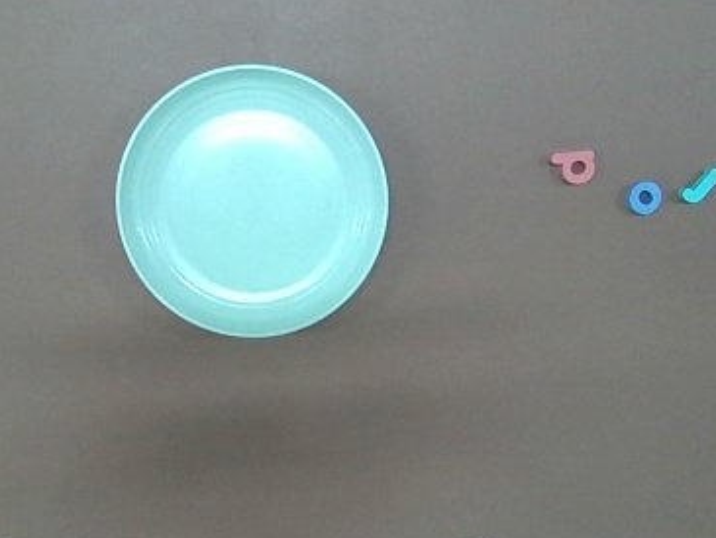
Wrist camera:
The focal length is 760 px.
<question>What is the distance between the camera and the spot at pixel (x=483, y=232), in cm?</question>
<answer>59.5 centimeters</answer>
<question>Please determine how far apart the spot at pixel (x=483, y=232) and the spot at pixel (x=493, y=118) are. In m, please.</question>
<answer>0.086 meters</answer>
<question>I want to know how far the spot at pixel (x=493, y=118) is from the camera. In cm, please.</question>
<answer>58.2 centimeters</answer>
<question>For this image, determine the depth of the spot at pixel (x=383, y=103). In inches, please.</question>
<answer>22.5 inches</answer>
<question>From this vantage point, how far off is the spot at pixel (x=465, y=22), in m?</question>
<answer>0.569 meters</answer>
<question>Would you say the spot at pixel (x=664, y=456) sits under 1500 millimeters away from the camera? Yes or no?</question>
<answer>yes</answer>
